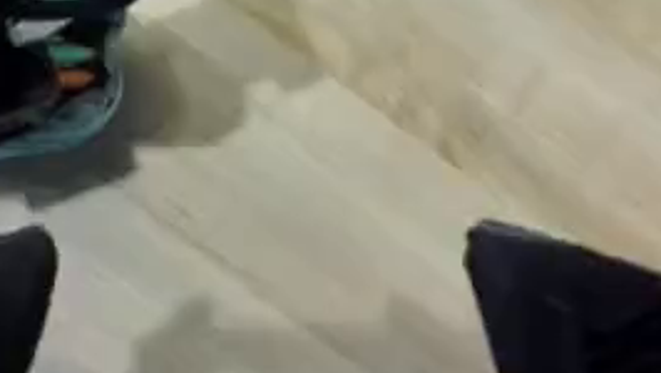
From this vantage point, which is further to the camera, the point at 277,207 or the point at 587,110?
the point at 587,110

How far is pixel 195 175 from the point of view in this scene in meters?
0.546

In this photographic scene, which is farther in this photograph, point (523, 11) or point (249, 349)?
point (523, 11)

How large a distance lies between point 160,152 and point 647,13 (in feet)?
1.075

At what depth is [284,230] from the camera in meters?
0.552

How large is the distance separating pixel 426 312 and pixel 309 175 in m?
0.110

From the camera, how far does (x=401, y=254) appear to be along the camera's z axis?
1.848 feet

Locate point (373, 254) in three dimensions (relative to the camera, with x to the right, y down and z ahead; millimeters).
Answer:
(26, 42, 560)

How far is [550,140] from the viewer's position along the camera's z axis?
0.588 meters

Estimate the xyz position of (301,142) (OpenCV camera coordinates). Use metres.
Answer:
(-0.018, -0.027, 0.560)

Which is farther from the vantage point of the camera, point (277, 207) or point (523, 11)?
point (523, 11)

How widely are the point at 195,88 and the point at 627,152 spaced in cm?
27.7

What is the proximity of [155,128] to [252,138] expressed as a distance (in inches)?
2.33

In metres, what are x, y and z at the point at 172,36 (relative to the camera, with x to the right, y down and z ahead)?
(-0.097, -0.093, 0.554)

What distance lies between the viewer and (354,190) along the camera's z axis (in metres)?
0.563

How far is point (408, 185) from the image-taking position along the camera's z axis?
569mm

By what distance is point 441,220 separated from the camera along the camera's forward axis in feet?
1.871

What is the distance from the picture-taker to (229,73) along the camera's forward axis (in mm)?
557

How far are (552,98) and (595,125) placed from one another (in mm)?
32

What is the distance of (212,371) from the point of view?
535 mm

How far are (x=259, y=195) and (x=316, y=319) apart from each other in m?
0.083
